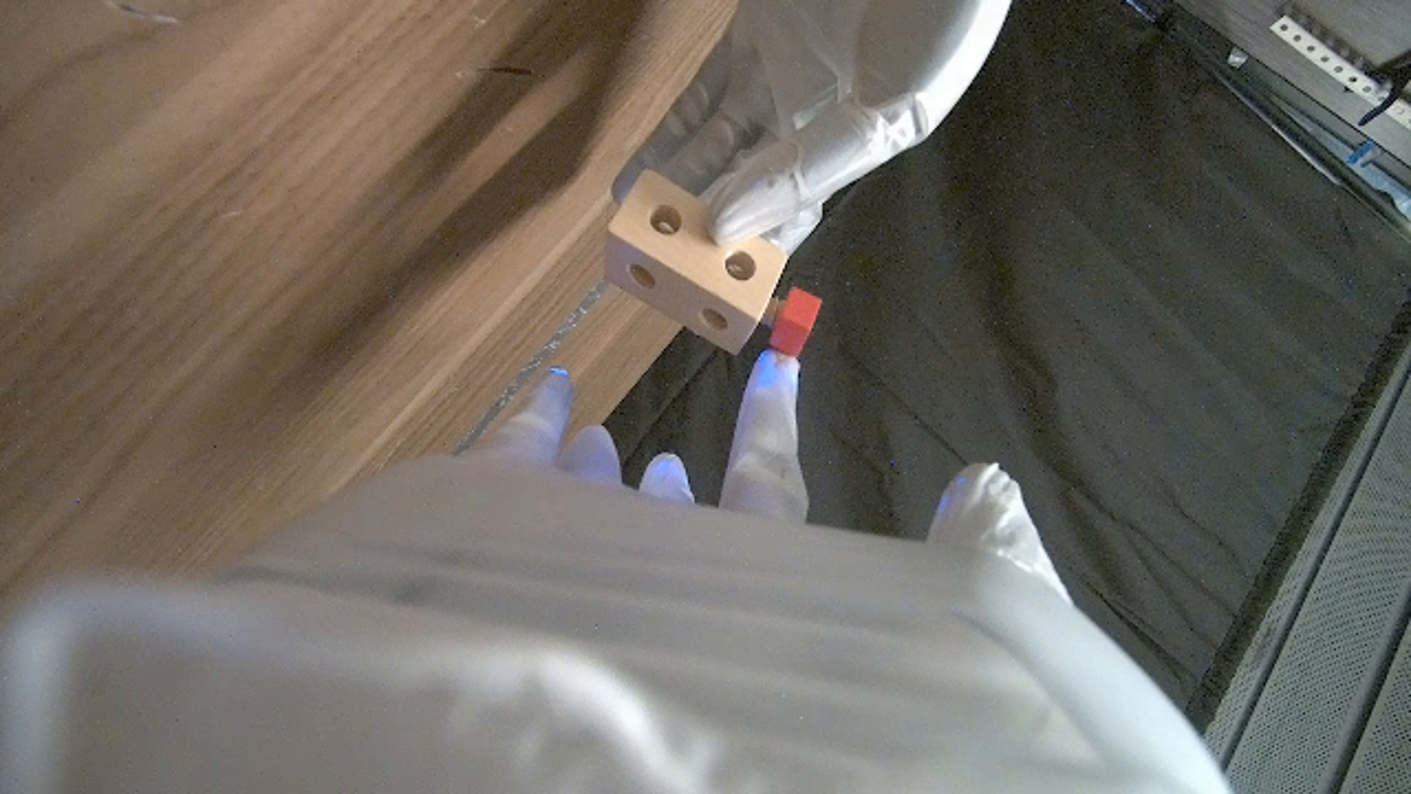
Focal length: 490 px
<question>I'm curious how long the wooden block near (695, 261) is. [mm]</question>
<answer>62</answer>
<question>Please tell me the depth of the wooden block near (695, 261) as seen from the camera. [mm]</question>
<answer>173</answer>
